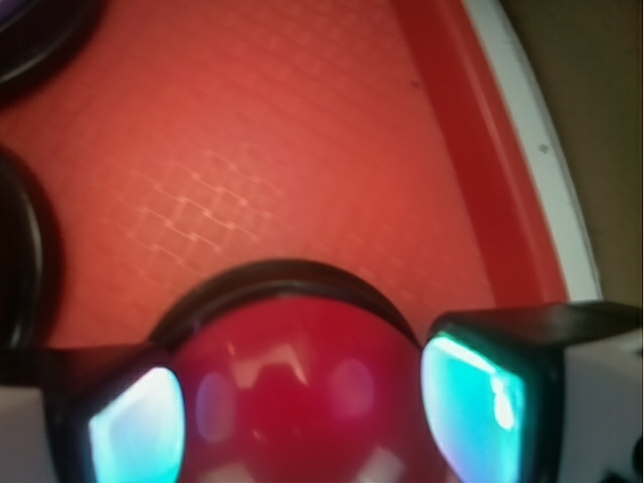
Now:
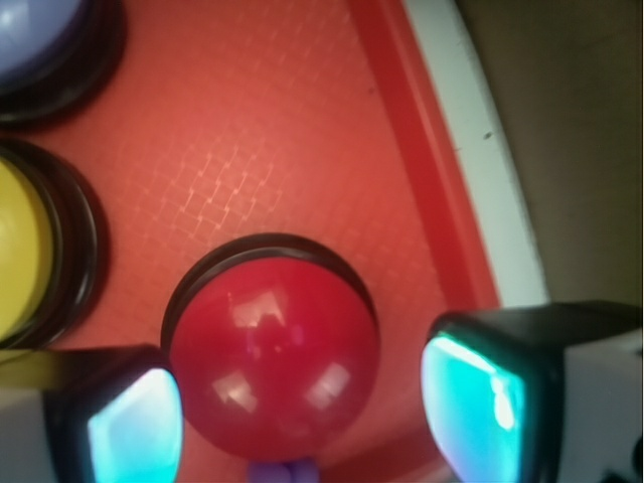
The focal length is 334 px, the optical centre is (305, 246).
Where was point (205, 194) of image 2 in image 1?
[202, 205]
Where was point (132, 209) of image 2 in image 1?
[98, 222]
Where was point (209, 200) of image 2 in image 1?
[207, 213]
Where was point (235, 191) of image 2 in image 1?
[244, 202]
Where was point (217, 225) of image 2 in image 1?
[217, 248]
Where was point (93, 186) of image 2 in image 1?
[45, 188]
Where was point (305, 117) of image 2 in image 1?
[335, 110]
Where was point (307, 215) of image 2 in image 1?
[337, 237]
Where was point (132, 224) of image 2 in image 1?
[96, 243]
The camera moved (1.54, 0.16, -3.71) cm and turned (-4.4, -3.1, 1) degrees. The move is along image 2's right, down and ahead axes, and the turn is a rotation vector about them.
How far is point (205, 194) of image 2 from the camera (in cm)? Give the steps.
In image 1: (202, 205)
Lens distortion: small
Corrected for the turn = (202, 205) rotated by (4.4, 3.1, -1) degrees = (219, 181)
Parallax in x = 219 - 205 = 14 px
Pixels from centre = 219 - 305 = -86 px
Depth = (focal length · move right - pixels from centre · move ahead) / parallax = (334 · 1.54 - (-86) · (-3.71)) / 14 = (514.36 - 319.06) / 14 = 195.3 / 14 = 14.0 cm
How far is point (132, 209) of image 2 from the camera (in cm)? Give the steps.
In image 1: (98, 222)
Lens distortion: too large to triangulate
Depth by eye ≈ 13.4 cm
